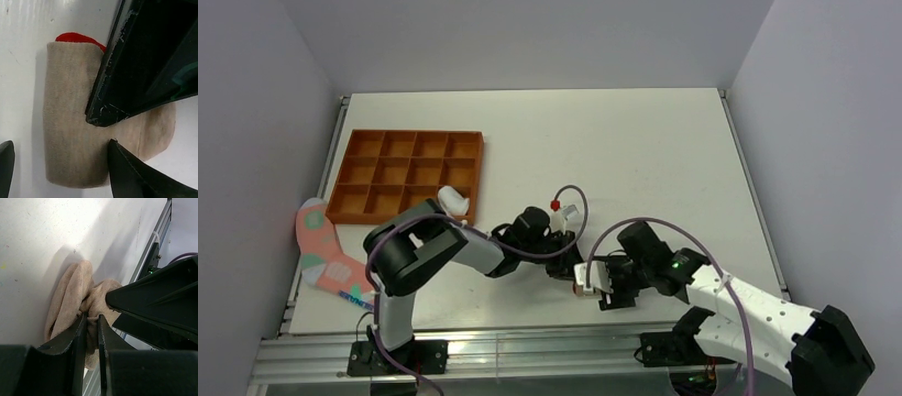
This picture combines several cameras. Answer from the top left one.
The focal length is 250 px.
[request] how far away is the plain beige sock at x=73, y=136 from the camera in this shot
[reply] About 14.1 centimetres
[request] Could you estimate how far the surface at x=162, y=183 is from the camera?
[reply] About 8.6 centimetres
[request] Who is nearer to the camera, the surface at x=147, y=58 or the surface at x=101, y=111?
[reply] The surface at x=147, y=58
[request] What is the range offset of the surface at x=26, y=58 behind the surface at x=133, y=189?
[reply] About 6.8 centimetres
